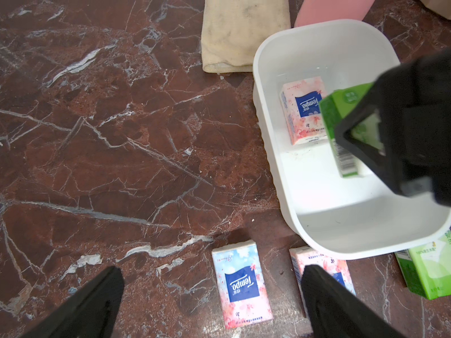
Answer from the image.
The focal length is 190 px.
**How far laterally do the gripper fingers have to travel to be aligned with the white storage box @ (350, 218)? Tell me briefly.**
From here, 17.7 centimetres right.

**How far laterally do the gripper fingers have to travel to be aligned with the green packet @ (433, 266)? Tell me briefly.**
From here, 23.9 centimetres right.

**What is the forward (approach-axis) distance from the jaw tips to the green packet @ (433, 266)? Tell me briefly.**
7.4 centimetres from the fingertips.

**Tell me how far into the scene the white storage box sits, measured from the camera. Tell me briefly.**
That's 24.0 centimetres.

